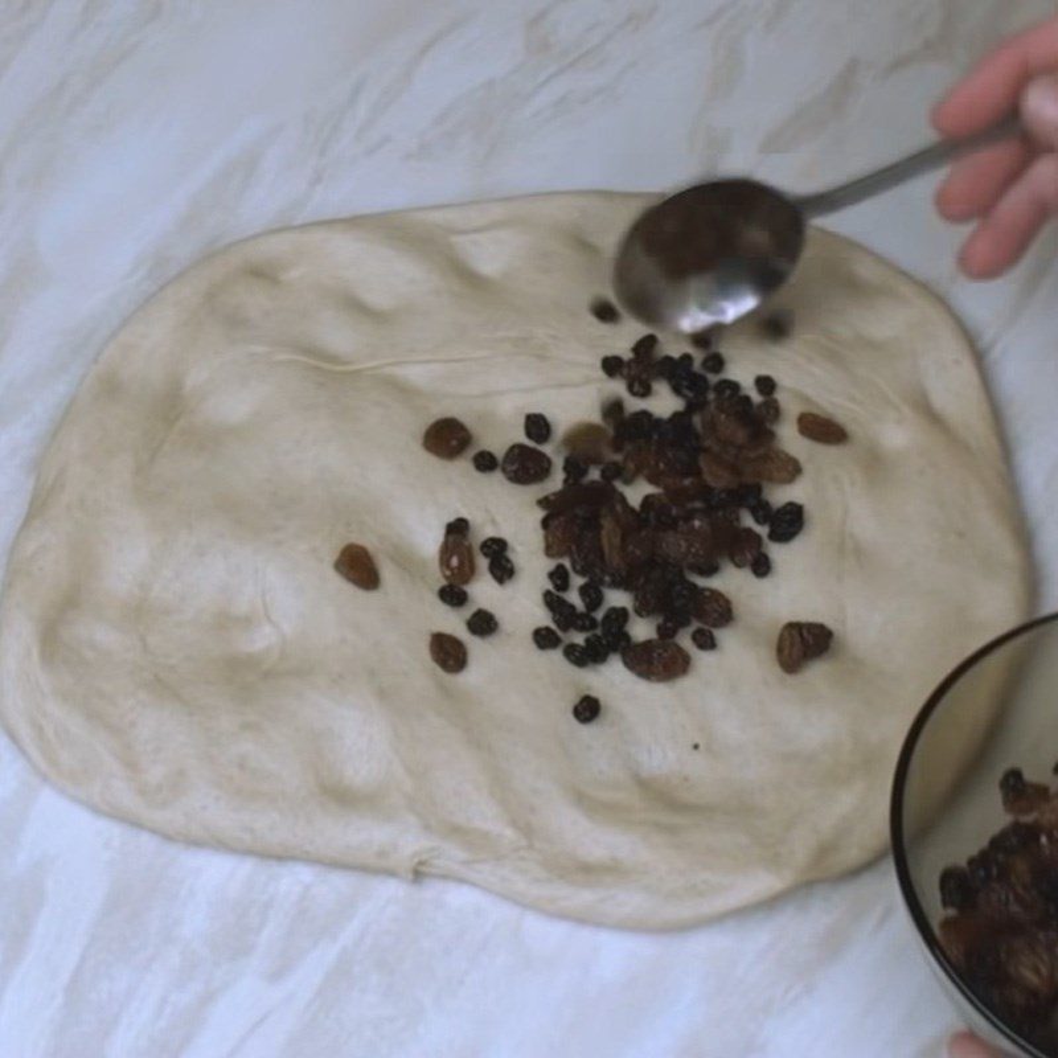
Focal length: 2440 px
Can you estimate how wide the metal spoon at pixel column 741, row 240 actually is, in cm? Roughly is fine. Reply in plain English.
The real width of the metal spoon at pixel column 741, row 240 is roughly 4 centimetres.

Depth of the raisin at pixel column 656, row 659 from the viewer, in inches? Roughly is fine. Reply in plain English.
From where the picture was taken, the raisin at pixel column 656, row 659 is about 27 inches away.

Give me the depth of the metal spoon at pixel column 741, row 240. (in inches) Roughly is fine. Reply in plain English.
The range from the camera to the metal spoon at pixel column 741, row 240 is 29 inches.

